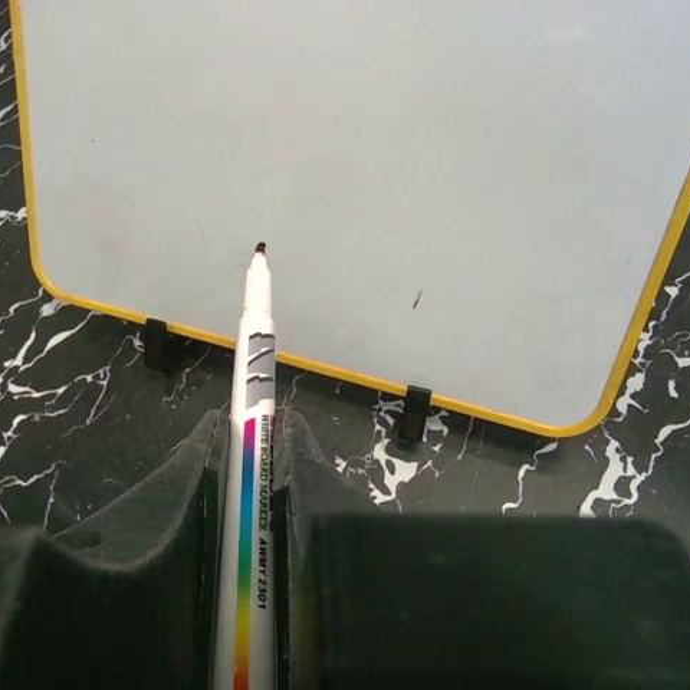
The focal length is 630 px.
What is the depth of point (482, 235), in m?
0.292
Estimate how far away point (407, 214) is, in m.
0.302
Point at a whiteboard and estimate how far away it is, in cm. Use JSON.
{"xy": [447, 144], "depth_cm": 28.2}
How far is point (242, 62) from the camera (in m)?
0.301
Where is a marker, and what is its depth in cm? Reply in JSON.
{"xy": [245, 654], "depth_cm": 10.0}
